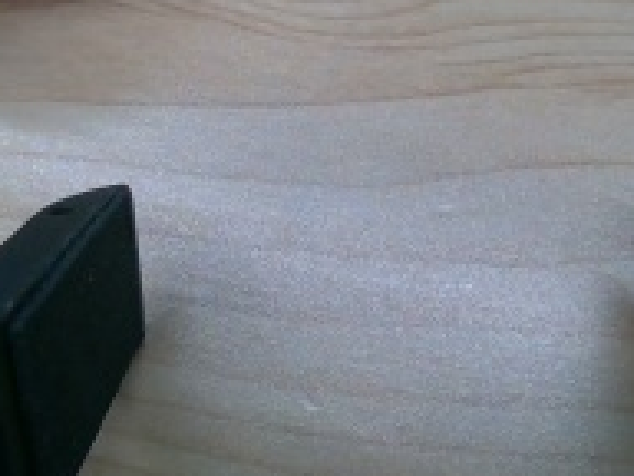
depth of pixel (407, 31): 12.4 cm.
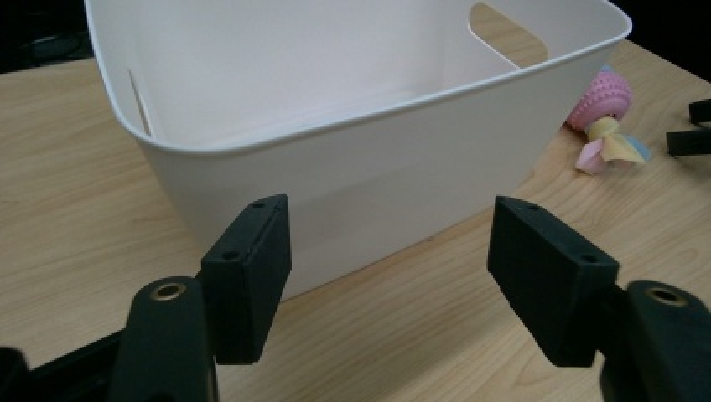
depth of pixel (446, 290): 25.2 cm.
